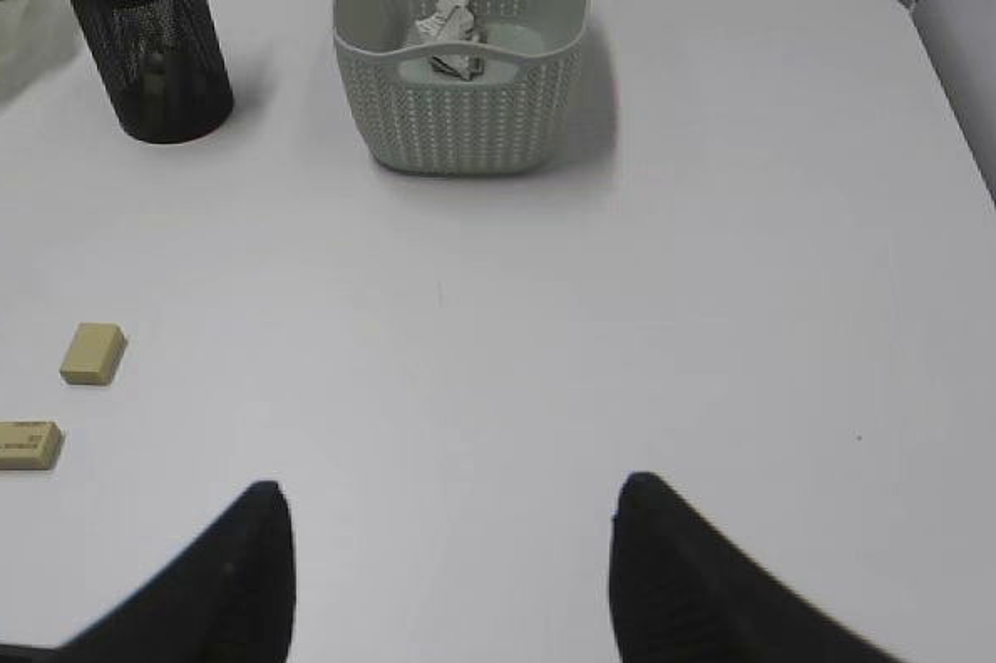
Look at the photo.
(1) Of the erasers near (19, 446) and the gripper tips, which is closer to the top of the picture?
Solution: The erasers near (19, 446)
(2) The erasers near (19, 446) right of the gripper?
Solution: No
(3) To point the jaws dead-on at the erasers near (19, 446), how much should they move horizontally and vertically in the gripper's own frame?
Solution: Left: 19.9 cm; down: 11.8 cm
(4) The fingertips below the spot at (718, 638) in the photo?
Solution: No
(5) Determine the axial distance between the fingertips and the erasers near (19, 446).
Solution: Around 24.3 cm
